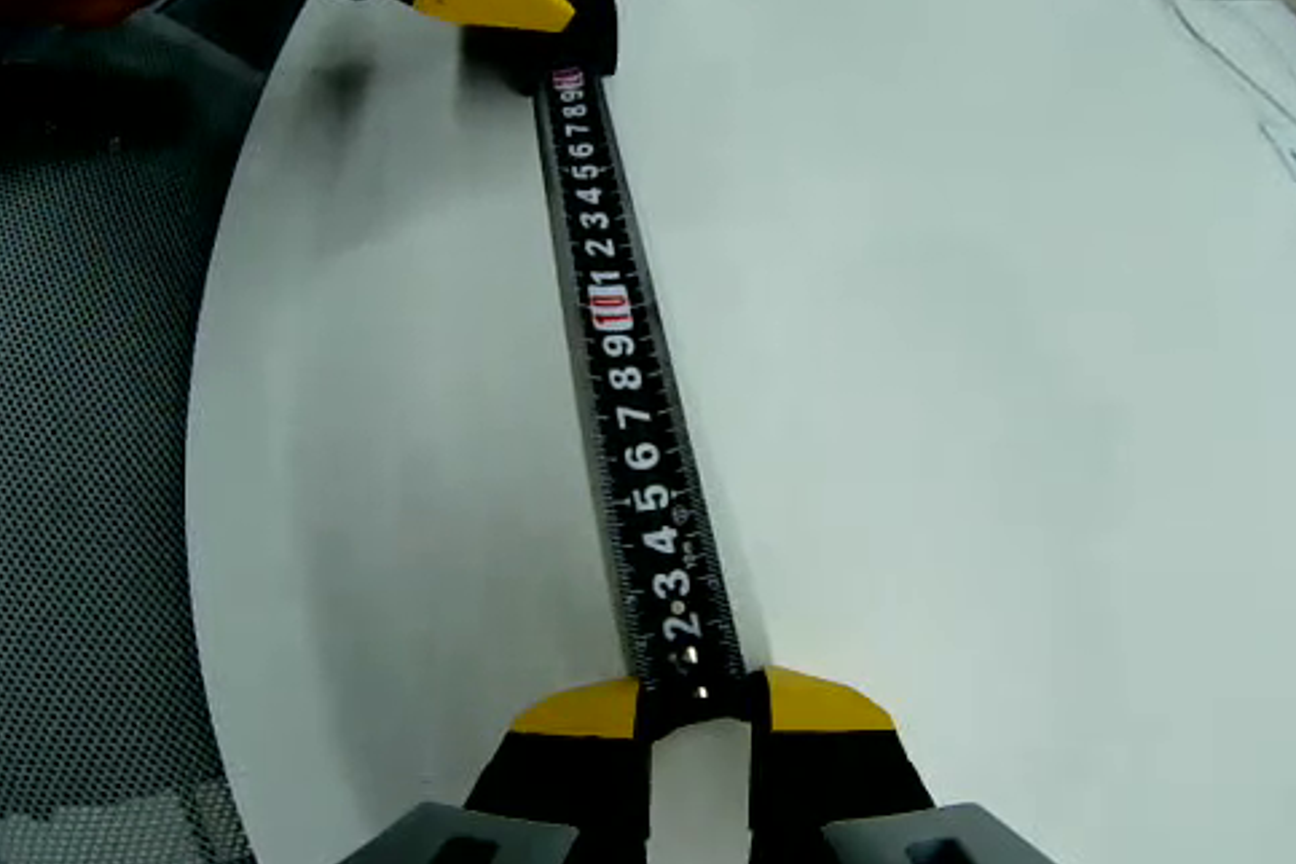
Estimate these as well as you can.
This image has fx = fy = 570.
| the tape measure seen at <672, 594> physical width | 2.2cm |
